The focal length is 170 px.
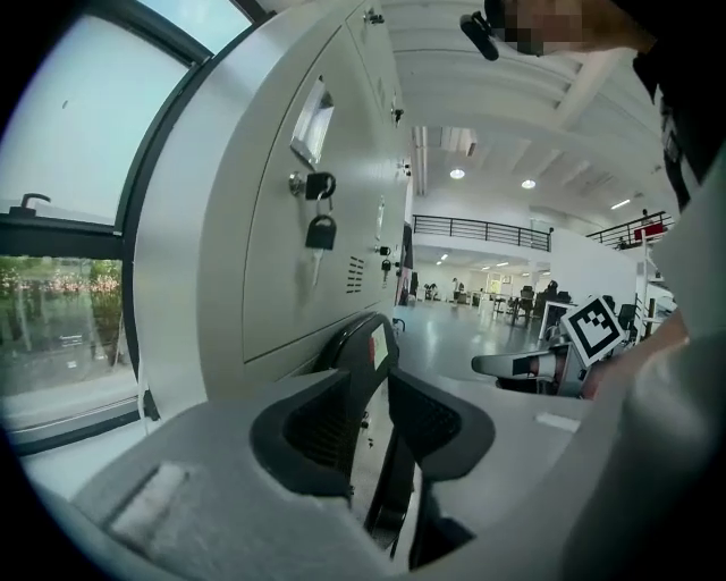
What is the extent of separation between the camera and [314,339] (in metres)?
0.19

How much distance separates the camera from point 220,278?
77 mm

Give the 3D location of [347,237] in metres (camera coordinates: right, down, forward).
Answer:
(-0.024, -0.068, 0.235)

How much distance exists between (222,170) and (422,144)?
558.0 centimetres

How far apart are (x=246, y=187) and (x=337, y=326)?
203mm

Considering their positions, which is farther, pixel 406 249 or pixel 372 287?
pixel 406 249

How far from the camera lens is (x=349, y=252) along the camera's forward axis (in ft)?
0.82

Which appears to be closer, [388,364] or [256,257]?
[256,257]

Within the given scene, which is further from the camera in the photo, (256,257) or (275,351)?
(275,351)

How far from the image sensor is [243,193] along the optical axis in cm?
8.0

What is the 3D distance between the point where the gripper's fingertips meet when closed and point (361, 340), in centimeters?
16.0

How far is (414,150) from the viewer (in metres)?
4.03

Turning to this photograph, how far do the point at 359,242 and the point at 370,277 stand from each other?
0.12 metres

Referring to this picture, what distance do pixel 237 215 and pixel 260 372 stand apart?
0.364 feet

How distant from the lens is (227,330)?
0.273 ft

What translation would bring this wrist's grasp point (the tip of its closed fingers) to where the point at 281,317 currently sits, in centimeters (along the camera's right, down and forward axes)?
(-7.6, -2.8, 2.1)

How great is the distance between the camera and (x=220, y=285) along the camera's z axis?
0.254 ft

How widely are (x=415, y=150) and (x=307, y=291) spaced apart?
5.68 m

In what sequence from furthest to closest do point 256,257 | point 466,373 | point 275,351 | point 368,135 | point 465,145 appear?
point 465,145, point 466,373, point 368,135, point 275,351, point 256,257

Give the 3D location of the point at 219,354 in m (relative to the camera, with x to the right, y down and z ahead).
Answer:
(-0.085, 0.040, 0.078)

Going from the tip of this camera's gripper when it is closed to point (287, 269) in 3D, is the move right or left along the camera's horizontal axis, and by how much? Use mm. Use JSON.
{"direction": "left", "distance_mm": 70}

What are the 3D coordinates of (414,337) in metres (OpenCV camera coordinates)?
(0.672, 0.705, 2.215)

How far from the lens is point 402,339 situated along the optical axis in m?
2.08

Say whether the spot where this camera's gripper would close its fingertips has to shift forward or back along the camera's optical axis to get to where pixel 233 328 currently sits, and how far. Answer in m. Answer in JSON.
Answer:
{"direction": "back", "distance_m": 0.023}

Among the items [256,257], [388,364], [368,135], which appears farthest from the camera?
[388,364]

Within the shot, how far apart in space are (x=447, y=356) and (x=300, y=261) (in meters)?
1.93

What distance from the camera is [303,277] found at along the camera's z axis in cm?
15.3
